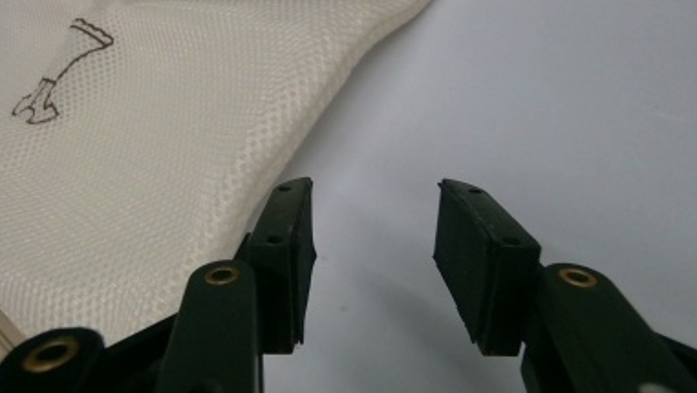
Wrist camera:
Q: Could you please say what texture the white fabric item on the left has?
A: A mesh of tiny holes.
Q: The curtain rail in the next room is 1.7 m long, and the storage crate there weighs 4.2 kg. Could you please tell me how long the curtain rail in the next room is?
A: 1.7 m
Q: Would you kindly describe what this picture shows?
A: Two dark gripper jaws are held open above a plain pale surface, with a white mesh fabric item bearing a dark line drawing on the left.
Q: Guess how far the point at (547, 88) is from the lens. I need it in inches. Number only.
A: 6.4
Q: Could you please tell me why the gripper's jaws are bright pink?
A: They're actually black, not pink.
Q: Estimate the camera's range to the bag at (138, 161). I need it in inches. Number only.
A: 7.5
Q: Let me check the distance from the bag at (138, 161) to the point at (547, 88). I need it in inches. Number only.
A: 7.4
